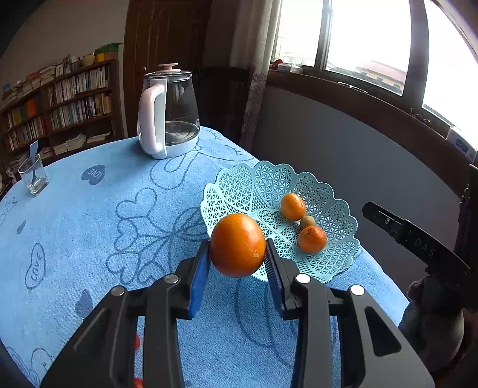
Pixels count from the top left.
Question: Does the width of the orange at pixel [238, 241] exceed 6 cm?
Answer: no

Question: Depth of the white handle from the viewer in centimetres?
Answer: approximately 26.8 cm

